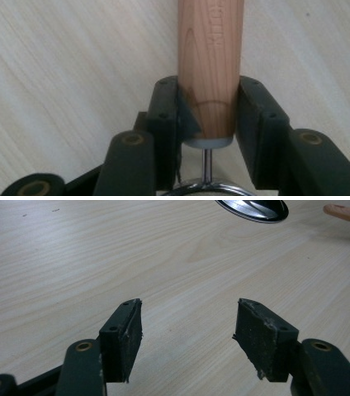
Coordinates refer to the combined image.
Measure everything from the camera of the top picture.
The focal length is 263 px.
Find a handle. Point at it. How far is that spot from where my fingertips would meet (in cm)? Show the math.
Where the fingertips would meet: at (203, 94), depth ≈ 11.2 cm
Handle: at (212, 12), depth ≈ 8.6 cm
Ahead = object depth - fingertip depth = 8.6 - 11.2 = -2.6 cm
Right of the fingertips ≈ 0.1 cm
Down from the fingertips ≈ -2.8 cm
Total distance = sqrt(ahead^2 + right^2 + down^2) = sqrt((-2.6)^2 + 0.1^2 + (-2.8)^2) = 3.8 cm
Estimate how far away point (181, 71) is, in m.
0.095
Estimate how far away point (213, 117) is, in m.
0.092
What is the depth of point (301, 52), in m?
0.136
